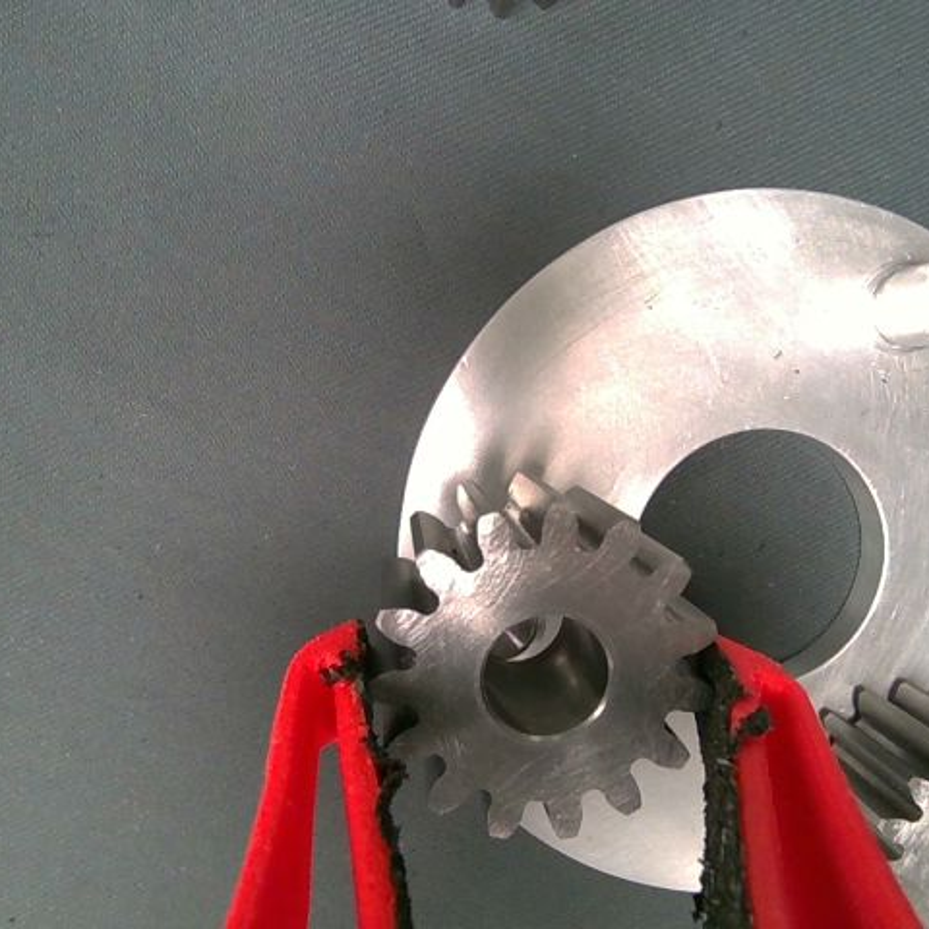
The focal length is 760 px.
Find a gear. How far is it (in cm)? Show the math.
Pixel: (544, 682)
Endpoints: (487, 829), (591, 497)
Apparent size = sqrt((591 - 487)^2 + (829 - 497)^2) = 348 px
Real size ≈ 4.3 cm
Depth = focal length * real size / apparent size = 760 * 4.3 / 348 = 9.4 cm
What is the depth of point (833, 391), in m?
0.137
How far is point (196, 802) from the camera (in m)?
0.144
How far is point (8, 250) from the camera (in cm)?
12.8
